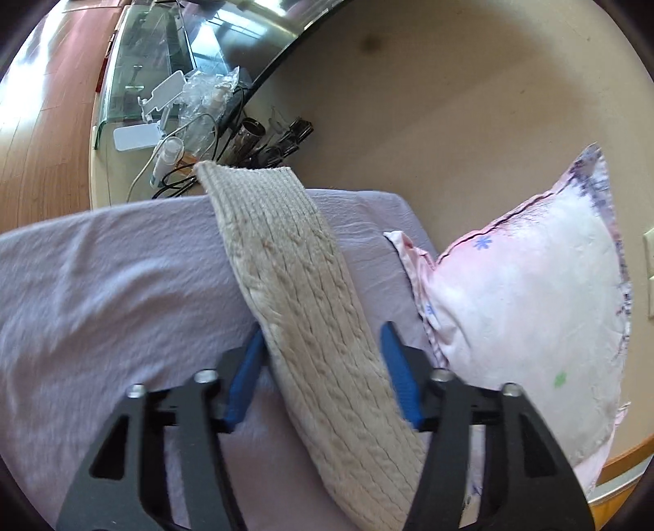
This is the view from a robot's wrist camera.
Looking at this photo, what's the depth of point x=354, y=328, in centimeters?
13.9 centimeters

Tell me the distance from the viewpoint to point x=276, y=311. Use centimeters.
10.8 centimeters

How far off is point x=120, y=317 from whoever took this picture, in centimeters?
6.9 centimeters

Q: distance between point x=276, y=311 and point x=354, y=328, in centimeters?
5.1 centimeters

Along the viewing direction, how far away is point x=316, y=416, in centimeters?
10.1 centimeters

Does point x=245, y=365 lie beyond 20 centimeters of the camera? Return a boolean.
false

